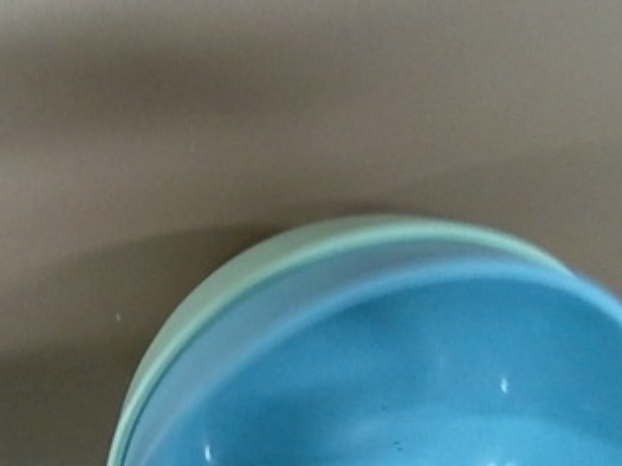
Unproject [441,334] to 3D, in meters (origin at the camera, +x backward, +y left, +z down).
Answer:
(-0.211, -0.034, 0.028)

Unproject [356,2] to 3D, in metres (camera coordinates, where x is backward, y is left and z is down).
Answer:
(-0.204, -0.011, -0.059)

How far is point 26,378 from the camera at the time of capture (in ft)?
0.681

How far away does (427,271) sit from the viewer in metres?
0.164

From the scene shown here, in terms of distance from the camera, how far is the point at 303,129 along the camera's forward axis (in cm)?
21.0

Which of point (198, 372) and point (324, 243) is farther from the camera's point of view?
point (324, 243)

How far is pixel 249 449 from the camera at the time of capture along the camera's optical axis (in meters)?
0.214

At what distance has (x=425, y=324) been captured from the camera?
0.693 ft

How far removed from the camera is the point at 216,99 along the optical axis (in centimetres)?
20.0

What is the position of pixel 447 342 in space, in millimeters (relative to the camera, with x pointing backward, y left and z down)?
(-212, -36, 30)

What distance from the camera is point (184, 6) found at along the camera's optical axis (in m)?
0.190

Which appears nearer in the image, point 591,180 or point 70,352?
point 70,352

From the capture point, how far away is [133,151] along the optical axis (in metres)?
0.197

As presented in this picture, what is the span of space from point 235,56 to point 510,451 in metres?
0.128

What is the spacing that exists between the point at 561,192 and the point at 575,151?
0.50 inches

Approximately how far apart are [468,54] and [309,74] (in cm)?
4.5

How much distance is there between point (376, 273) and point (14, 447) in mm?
124

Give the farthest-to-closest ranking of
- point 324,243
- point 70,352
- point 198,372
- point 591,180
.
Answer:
1. point 591,180
2. point 70,352
3. point 324,243
4. point 198,372

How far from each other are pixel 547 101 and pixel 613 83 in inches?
0.80

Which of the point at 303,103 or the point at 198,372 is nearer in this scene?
the point at 198,372

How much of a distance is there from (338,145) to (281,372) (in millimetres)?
65

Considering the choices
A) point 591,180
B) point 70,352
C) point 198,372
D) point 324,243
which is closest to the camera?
point 198,372

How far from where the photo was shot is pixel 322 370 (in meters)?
0.216
